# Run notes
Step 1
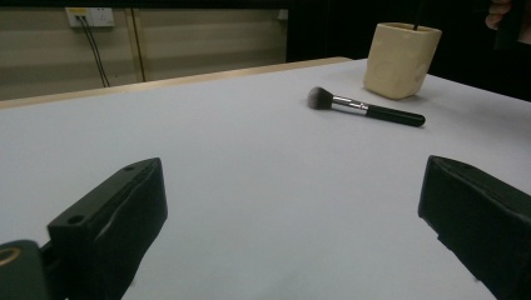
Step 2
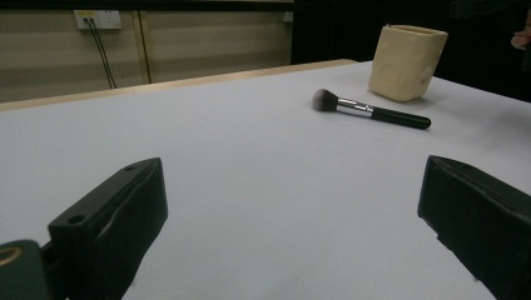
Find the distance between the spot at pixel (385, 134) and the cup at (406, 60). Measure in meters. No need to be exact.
~0.15 m
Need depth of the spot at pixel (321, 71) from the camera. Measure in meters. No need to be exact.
~0.58 m
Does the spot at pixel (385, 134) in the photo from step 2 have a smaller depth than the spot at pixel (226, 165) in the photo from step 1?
no
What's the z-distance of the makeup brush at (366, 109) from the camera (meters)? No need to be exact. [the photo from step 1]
~0.39 m
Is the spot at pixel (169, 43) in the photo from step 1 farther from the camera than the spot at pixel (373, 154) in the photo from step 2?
yes
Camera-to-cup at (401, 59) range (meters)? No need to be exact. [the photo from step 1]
~0.42 m
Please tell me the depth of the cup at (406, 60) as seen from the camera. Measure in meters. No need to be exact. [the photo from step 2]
~0.42 m
